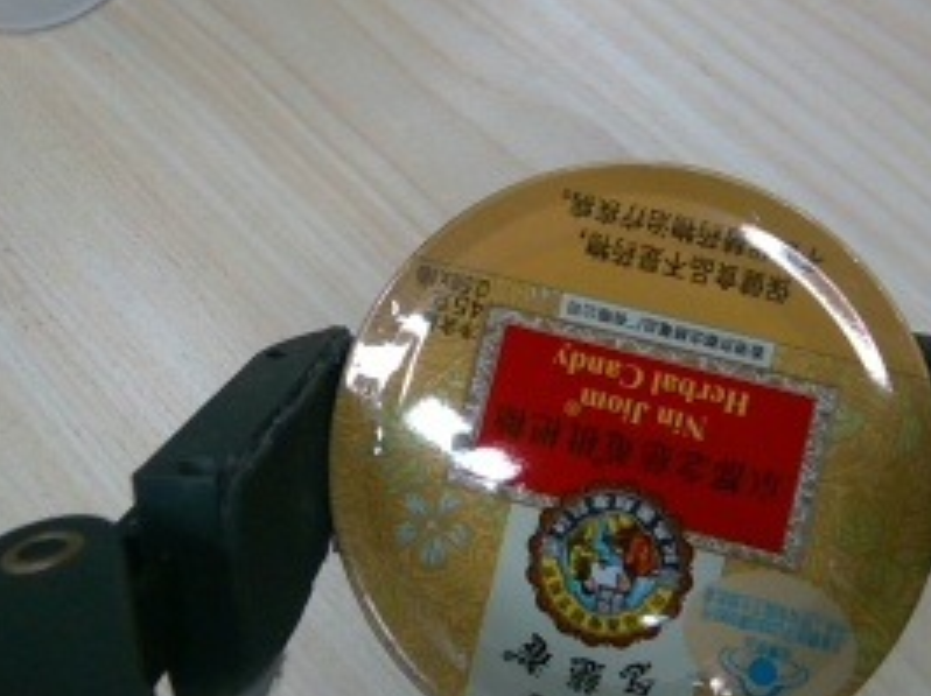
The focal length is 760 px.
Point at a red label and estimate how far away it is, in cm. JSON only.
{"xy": [610, 414], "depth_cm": 7.6}
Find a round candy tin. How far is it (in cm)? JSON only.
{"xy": [635, 452], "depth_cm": 7.5}
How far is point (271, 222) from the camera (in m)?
0.17
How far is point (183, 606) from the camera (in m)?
0.06
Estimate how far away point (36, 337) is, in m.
0.16
